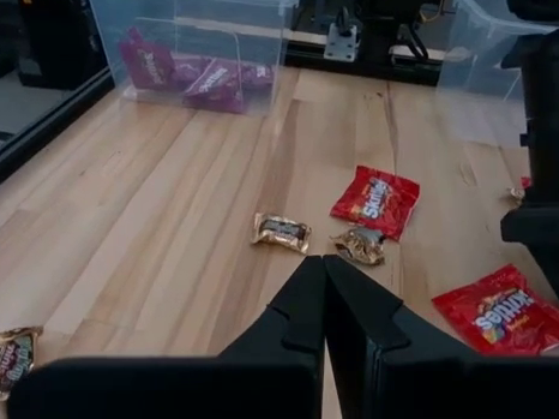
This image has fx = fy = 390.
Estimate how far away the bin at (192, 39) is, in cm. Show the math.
True span ≈ 22.4 cm
Edge pixels: (104, 50), (284, 50)
Span in the image = 284 − 104 = 180 px
Depth = focal length × true span / span in the image = 390 × 22.4 / 180 = 48.5 cm
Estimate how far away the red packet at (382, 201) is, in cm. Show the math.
True span ≈ 6.7 cm
Edge pixels: (347, 188), (411, 213)
Span in the image = √((411 − 347)² + (213 − 188)²) = 69 px
Depth = focal length × true span / span in the image = 390 × 6.7 / 69 = 37.9 cm
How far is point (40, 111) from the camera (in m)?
2.124
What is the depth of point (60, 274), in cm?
30.1
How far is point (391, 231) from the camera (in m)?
0.357
